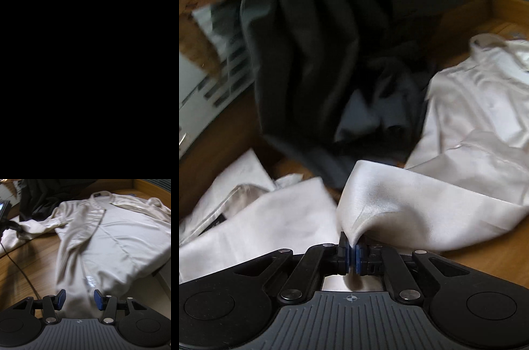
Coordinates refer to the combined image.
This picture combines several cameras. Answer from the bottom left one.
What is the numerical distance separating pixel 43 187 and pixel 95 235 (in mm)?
392

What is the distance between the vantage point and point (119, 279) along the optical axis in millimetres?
227

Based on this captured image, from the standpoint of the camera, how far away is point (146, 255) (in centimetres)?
26.2

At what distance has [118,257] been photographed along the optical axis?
276mm

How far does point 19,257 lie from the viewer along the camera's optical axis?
1.078 feet

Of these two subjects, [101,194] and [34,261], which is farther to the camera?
[101,194]

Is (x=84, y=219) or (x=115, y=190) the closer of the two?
(x=84, y=219)

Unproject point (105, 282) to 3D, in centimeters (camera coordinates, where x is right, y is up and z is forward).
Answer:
(4.7, -4.3, 22.5)

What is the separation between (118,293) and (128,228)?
0.26 metres

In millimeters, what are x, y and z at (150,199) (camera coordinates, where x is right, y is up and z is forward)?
(437, 435, 433)

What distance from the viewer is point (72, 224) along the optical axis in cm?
36.2

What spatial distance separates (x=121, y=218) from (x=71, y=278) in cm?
33.9

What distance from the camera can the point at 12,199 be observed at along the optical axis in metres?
0.36

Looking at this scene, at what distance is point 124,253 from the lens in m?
0.28

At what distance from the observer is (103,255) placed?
29.0cm

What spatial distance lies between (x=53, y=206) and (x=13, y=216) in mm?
266

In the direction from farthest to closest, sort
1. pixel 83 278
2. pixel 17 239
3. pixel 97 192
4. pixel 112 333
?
pixel 97 192 > pixel 17 239 > pixel 83 278 > pixel 112 333
